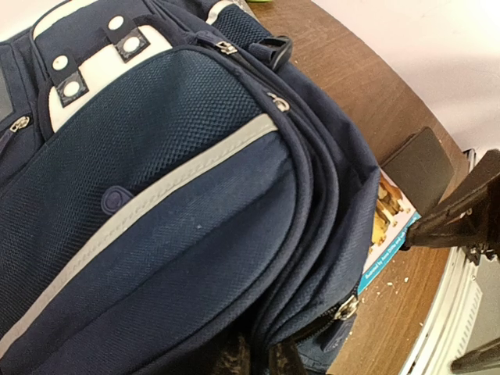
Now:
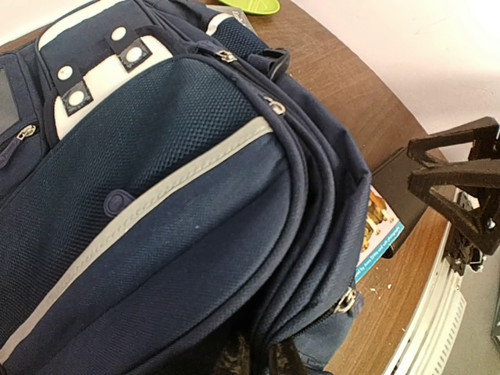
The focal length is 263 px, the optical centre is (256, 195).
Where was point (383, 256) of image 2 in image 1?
[401, 248]
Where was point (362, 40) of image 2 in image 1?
[366, 25]
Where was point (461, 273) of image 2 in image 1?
[476, 263]
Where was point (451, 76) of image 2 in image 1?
[460, 59]
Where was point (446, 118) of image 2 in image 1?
[456, 103]
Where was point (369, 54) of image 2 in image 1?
[374, 39]
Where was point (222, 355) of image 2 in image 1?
on the gripper
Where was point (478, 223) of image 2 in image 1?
moved
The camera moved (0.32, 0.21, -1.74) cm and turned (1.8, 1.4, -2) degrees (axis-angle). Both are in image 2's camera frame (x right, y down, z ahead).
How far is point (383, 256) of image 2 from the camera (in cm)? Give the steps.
Match in image 1: (401, 248)
Lens distortion: too large to triangulate
Depth by eye ≈ 30.4 cm
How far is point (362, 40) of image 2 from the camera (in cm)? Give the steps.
Match in image 1: (366, 25)
Lens distortion: too large to triangulate
Depth by eye ≈ 53.7 cm
